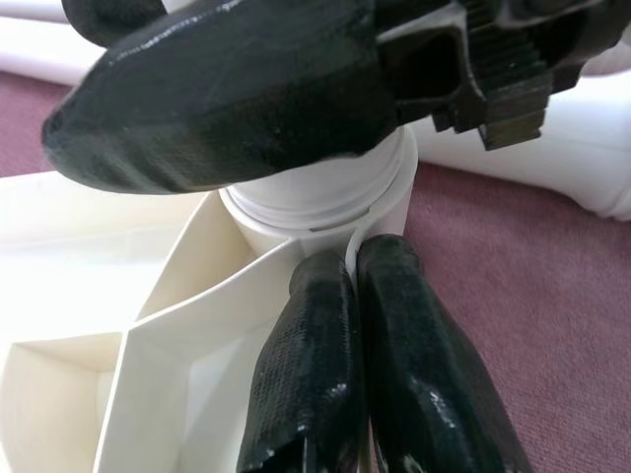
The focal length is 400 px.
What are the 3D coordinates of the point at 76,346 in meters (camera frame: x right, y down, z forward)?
(-0.081, 0.036, 0.132)

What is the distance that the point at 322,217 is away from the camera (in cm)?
9.2

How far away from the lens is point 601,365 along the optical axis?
4.75 inches

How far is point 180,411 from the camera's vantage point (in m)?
0.121

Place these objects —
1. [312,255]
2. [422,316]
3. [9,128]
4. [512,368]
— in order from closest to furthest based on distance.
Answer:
[422,316] → [312,255] → [512,368] → [9,128]

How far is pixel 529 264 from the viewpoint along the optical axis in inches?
5.49

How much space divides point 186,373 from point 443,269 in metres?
0.093

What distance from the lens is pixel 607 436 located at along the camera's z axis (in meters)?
0.111

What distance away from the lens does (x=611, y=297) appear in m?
0.131

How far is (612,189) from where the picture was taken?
14.1cm

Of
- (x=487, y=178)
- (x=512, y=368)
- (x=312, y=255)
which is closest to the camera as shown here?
(x=312, y=255)

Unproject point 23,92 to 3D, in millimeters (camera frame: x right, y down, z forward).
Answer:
(-190, -93, 255)

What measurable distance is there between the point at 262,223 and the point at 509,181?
0.362 feet

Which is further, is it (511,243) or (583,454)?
(511,243)

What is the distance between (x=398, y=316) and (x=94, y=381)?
0.127 metres

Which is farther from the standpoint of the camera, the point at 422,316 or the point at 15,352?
the point at 15,352

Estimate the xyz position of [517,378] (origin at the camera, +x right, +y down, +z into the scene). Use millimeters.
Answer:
(60, 43, 121)

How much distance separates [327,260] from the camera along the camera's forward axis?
0.085 m

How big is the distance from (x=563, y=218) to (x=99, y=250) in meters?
0.197

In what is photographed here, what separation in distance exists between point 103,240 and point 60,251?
0.022 meters

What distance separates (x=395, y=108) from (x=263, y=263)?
52mm

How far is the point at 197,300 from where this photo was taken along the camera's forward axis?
10.4 cm

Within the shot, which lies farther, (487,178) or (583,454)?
(487,178)
